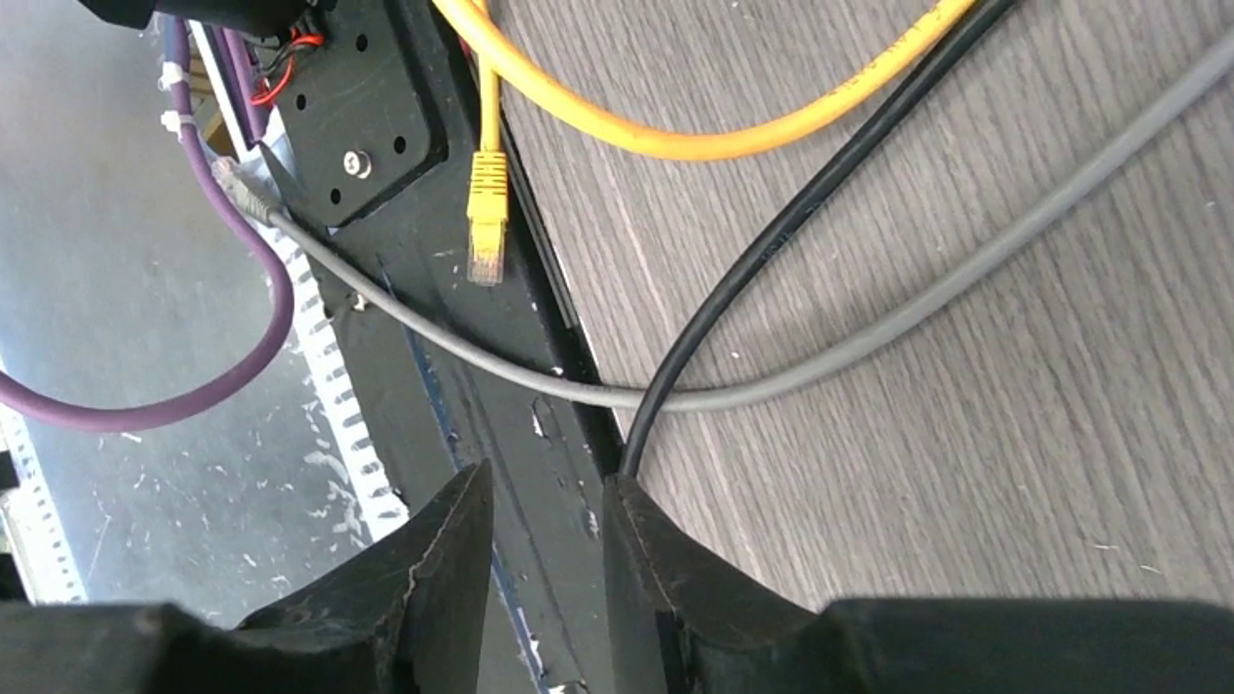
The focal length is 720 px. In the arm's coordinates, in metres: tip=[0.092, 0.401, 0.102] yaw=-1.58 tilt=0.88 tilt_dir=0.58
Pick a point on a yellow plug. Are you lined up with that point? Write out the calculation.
Yellow plug: at (489, 162)
Going straight down, the gripper lands at: (703, 415)
Error right in the picture ≈ -0.075 m
Error up in the picture ≈ 0.078 m
Picture right, in the arm's axes = (cos(yaw), sin(yaw)) = (cos(-1.58), sin(-1.58)) = (-0.009, -1.000)
Picture up, in the arm's axes = (-sin(yaw), cos(yaw)) = (1.000, -0.009)
Move = error right × picture right + error up × picture up = -0.075 × (-0.009, -1.000) + 0.078 × (1.000, -0.009) = (0.079, 0.074) m
Target = tip + move = (0.092, 0.401) + (0.079, 0.074) = (0.171, 0.475) m
Length of the move = √(0.079² + 0.074²) = 0.108 m
Lined up (within 0.02 m)? 0.108 ≥ 0.02, so no
